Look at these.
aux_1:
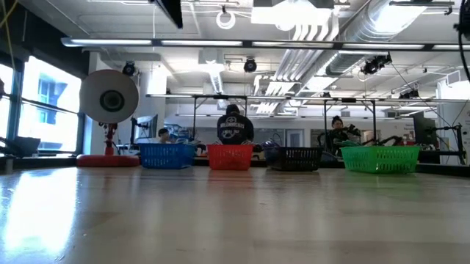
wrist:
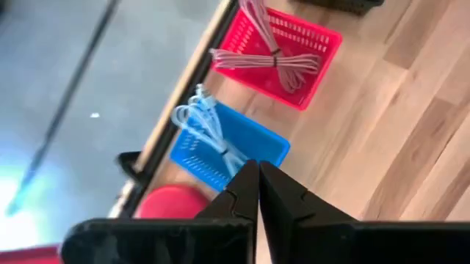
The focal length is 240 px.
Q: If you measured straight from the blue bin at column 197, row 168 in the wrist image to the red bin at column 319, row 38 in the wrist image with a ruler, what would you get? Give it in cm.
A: The distance separating the blue bin at column 197, row 168 in the wrist image and the red bin at column 319, row 38 in the wrist image is roughly 25.5cm.
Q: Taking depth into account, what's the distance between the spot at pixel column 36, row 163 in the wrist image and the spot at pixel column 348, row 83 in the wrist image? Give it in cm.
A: The Euclidean distance from the spot at pixel column 36, row 163 in the wrist image to the spot at pixel column 348, row 83 in the wrist image measures 210.2cm.
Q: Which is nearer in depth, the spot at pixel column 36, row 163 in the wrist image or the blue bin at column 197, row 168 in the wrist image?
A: Of the spot at pixel column 36, row 163 in the wrist image and the blue bin at column 197, row 168 in the wrist image, the shallower in depth is the blue bin at column 197, row 168 in the wrist image.
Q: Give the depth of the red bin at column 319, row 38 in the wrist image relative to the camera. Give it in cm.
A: The distance from the camera to the red bin at column 319, row 38 in the wrist image is 32.5cm.
